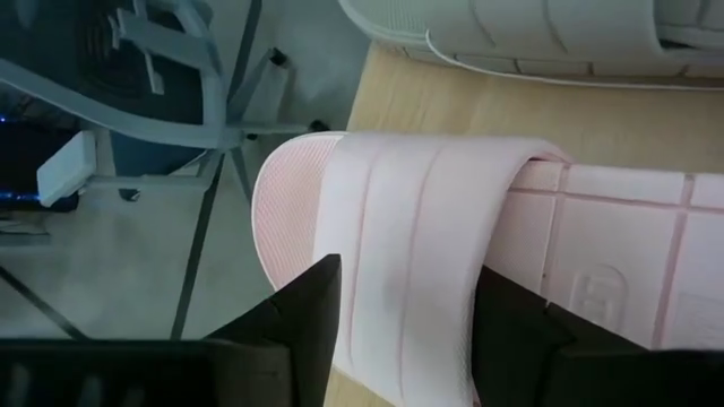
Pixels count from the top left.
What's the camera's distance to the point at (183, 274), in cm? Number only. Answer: 166.2
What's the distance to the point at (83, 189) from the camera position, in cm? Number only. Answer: 93.0
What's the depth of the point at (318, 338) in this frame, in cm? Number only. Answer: 7.4
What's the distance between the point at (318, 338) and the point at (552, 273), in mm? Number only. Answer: 58
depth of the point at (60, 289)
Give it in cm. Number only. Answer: 214.4
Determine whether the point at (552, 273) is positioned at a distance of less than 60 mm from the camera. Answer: No
